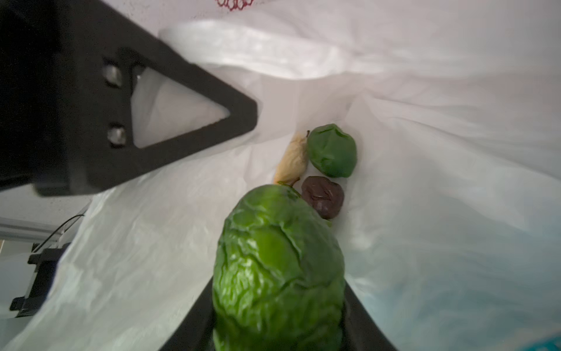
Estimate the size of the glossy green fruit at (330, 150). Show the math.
Real span ≈ 6.7 cm
Edge pixels: (307, 151), (356, 150)
Span in pixels = √((356 − 307)² + (151 − 150)²) = 49 px
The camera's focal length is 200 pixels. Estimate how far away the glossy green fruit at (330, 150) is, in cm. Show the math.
Depth = focal length × real span ÷ span in pixels = 200 × 6.7 ÷ 49 = 27.3 cm
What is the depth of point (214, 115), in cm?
9.4
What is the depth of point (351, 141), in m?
0.268
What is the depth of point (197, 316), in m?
0.068
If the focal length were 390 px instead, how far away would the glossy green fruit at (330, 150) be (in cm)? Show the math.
Depth = focal length × real span ÷ span in pixels = 390 × 6.7 ÷ 49 = 53.3 cm
